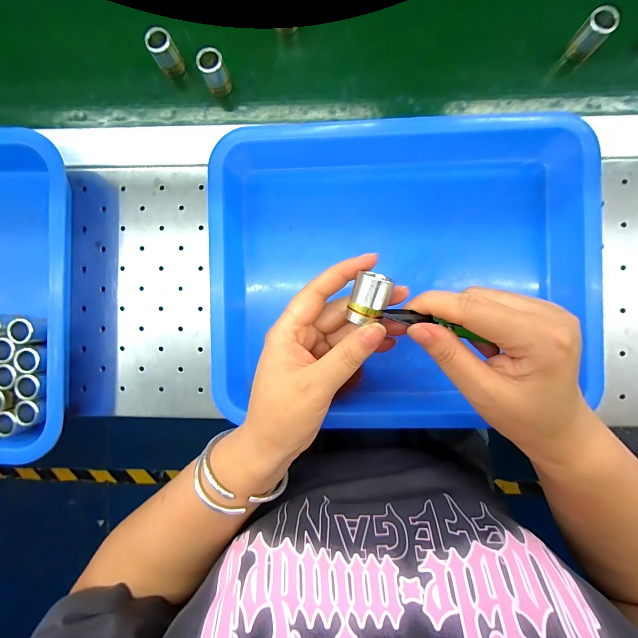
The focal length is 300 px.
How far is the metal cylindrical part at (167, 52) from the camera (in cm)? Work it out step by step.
Opposite edges: (150, 28), (178, 77)
Physical size ≈ 5.5 cm
Apparent size = √((178 − 150)² + (77 − 28)²) = 56 px
Distance = focal length × physical size ÷ apparent size = 300 × 5.5 ÷ 56 = 29.5 cm
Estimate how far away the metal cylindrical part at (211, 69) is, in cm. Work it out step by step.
Opposite edges: (204, 47), (224, 97)
Physical size ≈ 5.1 cm
Apparent size = √((224 − 204)² + (97 − 47)²) = 54 px
Distance = focal length × physical size ÷ apparent size = 300 × 5.1 ÷ 54 = 28.3 cm
